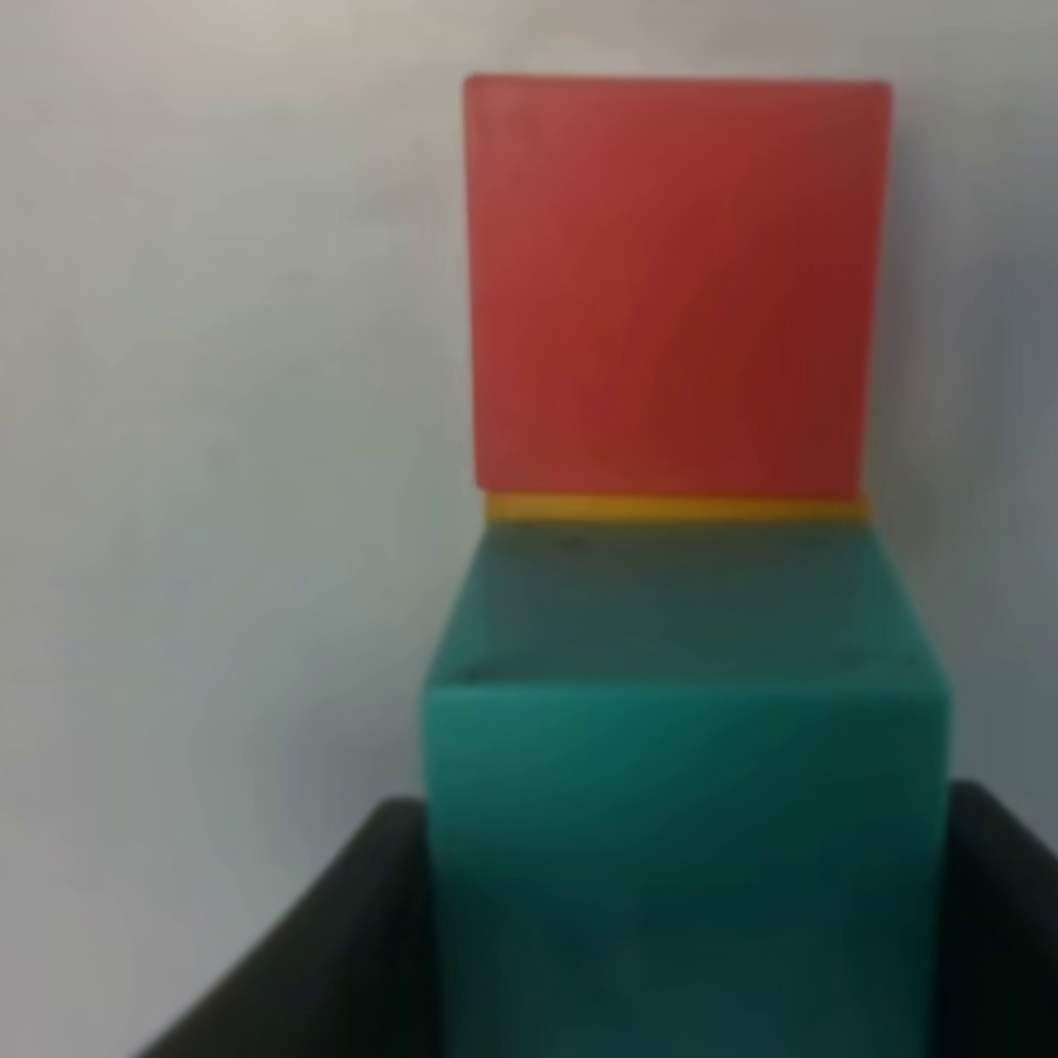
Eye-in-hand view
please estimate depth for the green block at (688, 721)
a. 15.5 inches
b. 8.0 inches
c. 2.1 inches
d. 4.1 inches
d. 4.1 inches
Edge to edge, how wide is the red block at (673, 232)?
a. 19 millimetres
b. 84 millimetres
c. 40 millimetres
c. 40 millimetres
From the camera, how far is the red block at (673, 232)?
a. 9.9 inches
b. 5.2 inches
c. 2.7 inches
b. 5.2 inches
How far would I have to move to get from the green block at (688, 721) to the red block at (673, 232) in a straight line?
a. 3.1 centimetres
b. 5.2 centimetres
b. 5.2 centimetres
